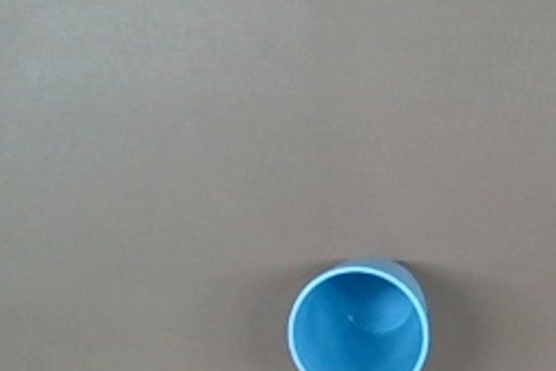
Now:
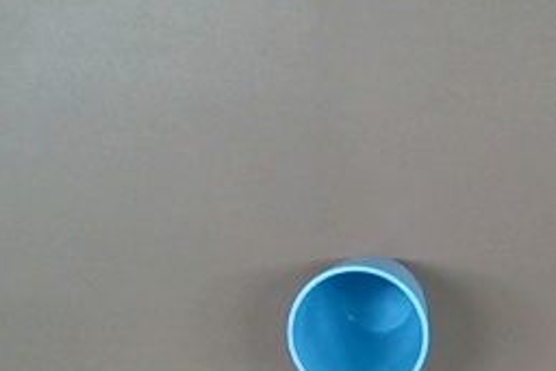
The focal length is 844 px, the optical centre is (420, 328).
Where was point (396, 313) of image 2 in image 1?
[396, 314]
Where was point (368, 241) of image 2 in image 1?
[368, 242]
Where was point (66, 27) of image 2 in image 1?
[67, 28]
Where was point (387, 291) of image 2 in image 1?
[388, 292]
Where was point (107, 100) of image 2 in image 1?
[108, 102]
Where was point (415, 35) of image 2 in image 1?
[415, 37]
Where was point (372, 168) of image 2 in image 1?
[372, 169]
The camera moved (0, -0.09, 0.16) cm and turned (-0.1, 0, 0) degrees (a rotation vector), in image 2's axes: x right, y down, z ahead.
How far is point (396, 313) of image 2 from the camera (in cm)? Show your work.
Match in image 1: (396, 314)
Lens distortion: small
Without the rotation = (396, 314) rotated by (0.1, 0, 0) degrees = (396, 313)
Parallax in x = 396 - 396 = 0 px, too small to triangulate
Depth by eye ≈ 56.6 cm
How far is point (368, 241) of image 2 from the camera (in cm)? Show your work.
Match in image 1: (368, 242)
Lens distortion: small
Without the rotation = (368, 242) rotated by (0.1, 0, 0) degrees = (368, 241)
Parallax in x = 368 - 368 = 0 px, too small to triangulate
Depth by eye ≈ 55.9 cm
